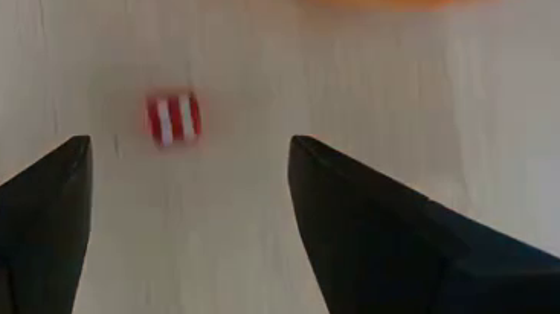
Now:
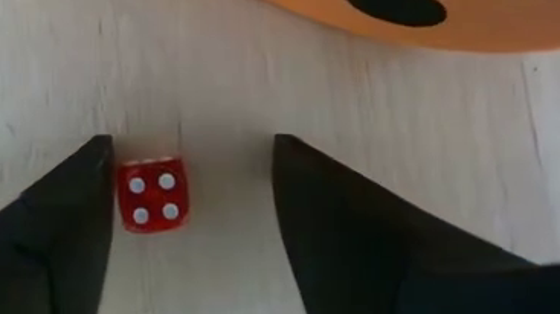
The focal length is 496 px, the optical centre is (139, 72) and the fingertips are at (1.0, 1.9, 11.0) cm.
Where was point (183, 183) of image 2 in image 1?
[196, 109]
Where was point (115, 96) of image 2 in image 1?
[138, 50]
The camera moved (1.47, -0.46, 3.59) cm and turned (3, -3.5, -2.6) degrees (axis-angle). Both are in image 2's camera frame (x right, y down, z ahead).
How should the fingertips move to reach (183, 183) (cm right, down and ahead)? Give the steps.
In image 1: (196, 109)
Lens distortion: small
Corrected for the turn = (196, 109) rotated by (-3, 3.5, 2.6) degrees = (225, 139)
Shift in y = 139 - 183 = -44 px
Pixels from centre = 139 - 72 = 67 px
Depth = (focal length * move down - pixels from centre * move ahead) / shift = (496 * (-0.46) - 67 * 3.59) / (-44) = (-228.16 - 240.53) / (-44) = -468.69 / (-44) = 10.7 cm
Right of the camera = (x - centre x) * depth / focal length = (183 - 139) * 10.7 / 496 = 0.9 cm
Down from the camera = (y - centre y) * depth / focal length = (183 - 72) * 10.7 / 496 = 2.4 cm
Offset = (right, down, depth) - fingertips = (0.9, 2.4, 10.7) - (1.0, 1.9, 11.0) = (-0.1, 0.5, -0.3) cm
Between the fingers? yes
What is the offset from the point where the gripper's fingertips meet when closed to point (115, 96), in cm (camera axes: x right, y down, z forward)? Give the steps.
In image 1: (138, 50)
Lens distortion: small
Corrected for the turn = (138, 50) rotated by (-3, 3.5, 2.6) degrees = (169, 77)
Shift in x = 169 - 115 = 54 px
Pixels from centre = 169 - 139 = 30 px
Depth = (focal length * move right - pixels from centre * move ahead) / shift = (496 * 1.47 - 30 * 3.59) / 54 = (729.12 - 107.7) / 54 = 621.42 / 54 = 11.5 cm
Right of the camera = (x - centre x) * depth / focal length = (115 - 139) * 11.5 / 496 = -0.6 cm
Down from the camera = (y - centre y) * depth / focal length = (96 - 72) * 11.5 / 496 = 0.6 cm
Offset = (right, down, depth) - fingertips = (-0.6, 0.6, 11.5) - (1.0, 1.9, 11.0) = (-1.6, -1.3, 0.5) cm
Between the fingers? maybe
